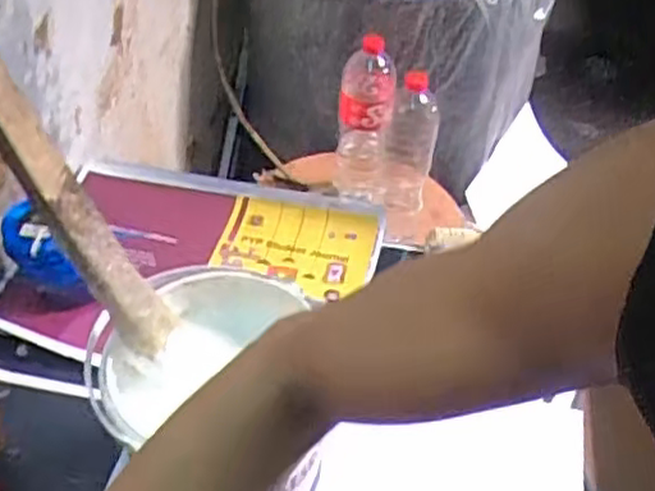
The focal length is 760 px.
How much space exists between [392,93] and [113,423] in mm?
774

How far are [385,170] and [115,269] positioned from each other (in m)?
0.77

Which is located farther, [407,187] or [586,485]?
[407,187]

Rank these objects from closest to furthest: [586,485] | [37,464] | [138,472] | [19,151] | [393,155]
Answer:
[138,472] < [19,151] < [37,464] < [586,485] < [393,155]

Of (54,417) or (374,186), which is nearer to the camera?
(54,417)

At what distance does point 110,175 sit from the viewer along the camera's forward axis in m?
1.02

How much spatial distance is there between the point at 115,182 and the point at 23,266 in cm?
24.6

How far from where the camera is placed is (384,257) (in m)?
0.95

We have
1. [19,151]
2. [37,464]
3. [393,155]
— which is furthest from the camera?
[393,155]

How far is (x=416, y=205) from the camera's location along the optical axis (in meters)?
1.28

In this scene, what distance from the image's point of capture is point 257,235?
947mm

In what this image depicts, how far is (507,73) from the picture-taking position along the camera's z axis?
1.83 meters

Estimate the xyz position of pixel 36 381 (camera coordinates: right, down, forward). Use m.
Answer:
(-0.300, 0.141, 0.804)

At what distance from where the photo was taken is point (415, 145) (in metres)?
1.27

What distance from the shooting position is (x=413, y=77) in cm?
113.8

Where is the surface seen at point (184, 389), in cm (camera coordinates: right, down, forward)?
(-13.0, 13.1, 70.2)

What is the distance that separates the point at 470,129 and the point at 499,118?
24.6 centimetres

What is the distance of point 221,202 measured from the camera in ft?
3.20

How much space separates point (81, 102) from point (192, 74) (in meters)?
0.34

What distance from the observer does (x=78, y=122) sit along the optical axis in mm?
988

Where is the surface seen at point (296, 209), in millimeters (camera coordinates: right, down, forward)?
(-38, -45, 942)

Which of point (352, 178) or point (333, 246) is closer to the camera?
point (333, 246)

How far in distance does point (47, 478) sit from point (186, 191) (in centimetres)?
40.0
